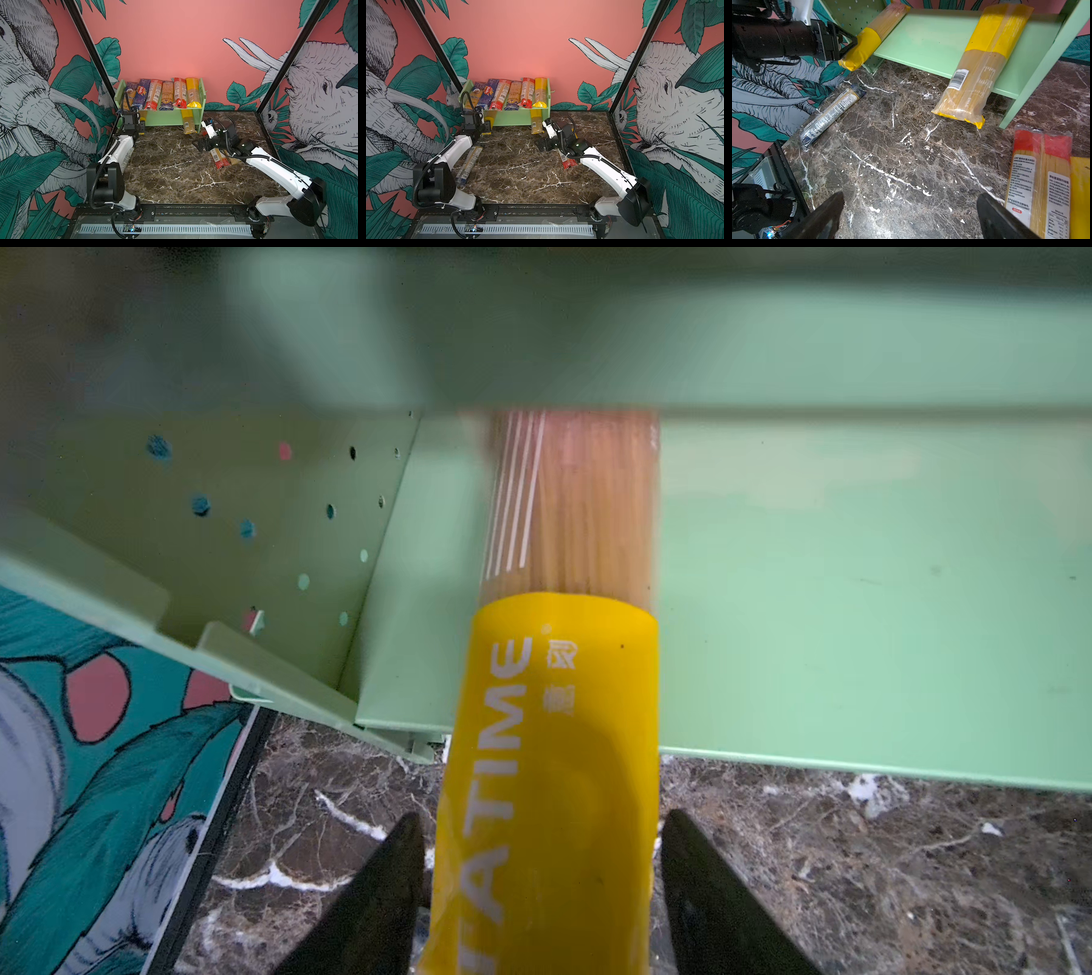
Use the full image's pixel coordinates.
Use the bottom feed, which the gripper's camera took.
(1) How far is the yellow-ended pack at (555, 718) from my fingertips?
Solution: 0.025 m
